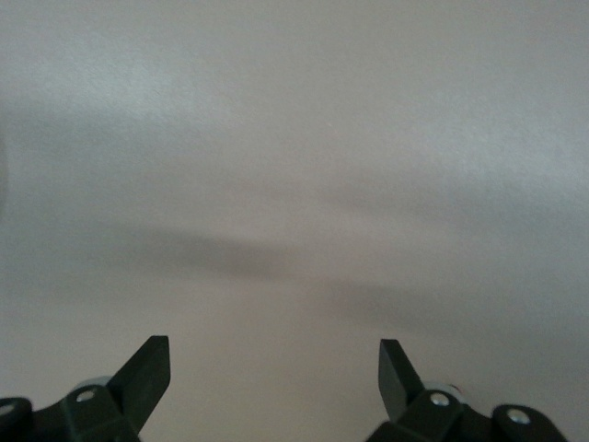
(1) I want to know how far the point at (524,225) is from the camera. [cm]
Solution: 26.5 centimeters
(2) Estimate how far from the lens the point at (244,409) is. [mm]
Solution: 309 millimeters
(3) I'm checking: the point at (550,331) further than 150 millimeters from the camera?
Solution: Yes
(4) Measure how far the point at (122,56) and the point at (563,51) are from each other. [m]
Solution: 0.303 meters
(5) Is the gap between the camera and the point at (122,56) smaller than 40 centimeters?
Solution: Yes
